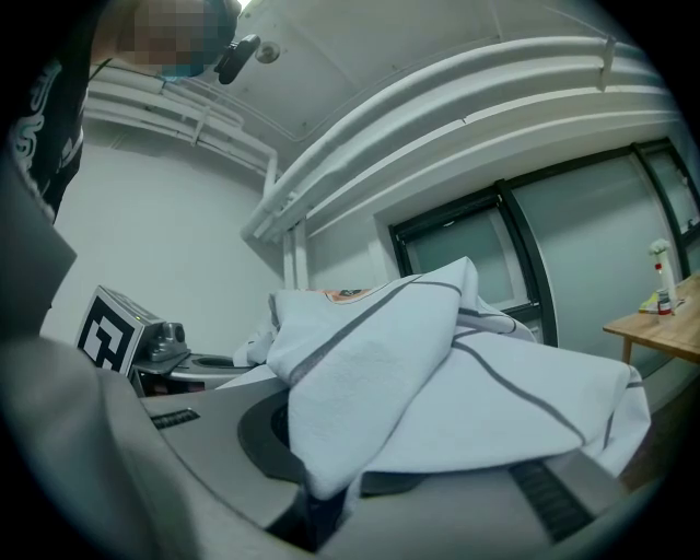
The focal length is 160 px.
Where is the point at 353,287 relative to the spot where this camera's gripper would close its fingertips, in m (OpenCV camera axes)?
(0.036, 0.002, 1.083)

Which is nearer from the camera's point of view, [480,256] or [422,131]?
[422,131]

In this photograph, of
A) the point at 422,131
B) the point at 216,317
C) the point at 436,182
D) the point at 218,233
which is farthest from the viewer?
the point at 218,233

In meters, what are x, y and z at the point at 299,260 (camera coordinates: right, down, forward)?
(-0.407, -0.150, 1.291)

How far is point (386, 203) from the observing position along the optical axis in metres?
1.074

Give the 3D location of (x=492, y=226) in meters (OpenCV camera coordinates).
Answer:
(1.000, -0.368, 0.915)

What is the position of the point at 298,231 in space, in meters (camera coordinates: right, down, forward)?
(-0.444, -0.414, 1.353)

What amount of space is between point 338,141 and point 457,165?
721 millimetres

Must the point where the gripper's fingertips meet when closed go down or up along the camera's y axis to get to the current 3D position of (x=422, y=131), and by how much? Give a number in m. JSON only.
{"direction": "up", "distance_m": 0.852}

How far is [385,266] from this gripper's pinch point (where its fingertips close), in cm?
98.1

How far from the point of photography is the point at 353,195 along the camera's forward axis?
47.51 inches

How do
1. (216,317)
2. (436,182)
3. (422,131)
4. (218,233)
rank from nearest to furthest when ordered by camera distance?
(422,131) → (436,182) → (216,317) → (218,233)

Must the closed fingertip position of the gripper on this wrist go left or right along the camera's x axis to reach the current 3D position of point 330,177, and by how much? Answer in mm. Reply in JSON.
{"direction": "left", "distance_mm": 115}

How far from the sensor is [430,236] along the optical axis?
1.185m

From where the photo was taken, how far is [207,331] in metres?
0.964

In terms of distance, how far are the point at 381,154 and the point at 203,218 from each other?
1.496 m

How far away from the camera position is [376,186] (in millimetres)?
1135

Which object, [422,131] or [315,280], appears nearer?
[422,131]

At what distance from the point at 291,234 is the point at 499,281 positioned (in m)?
1.672

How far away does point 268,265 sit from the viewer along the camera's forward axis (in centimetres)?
155.0

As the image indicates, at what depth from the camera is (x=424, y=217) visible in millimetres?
1163

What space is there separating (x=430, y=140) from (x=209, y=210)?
1813mm

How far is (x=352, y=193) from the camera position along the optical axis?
1180mm

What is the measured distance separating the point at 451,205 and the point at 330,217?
98.4 cm

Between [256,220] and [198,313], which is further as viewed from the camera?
[256,220]

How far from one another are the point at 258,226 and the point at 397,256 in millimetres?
1214

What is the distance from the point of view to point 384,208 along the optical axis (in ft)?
3.547
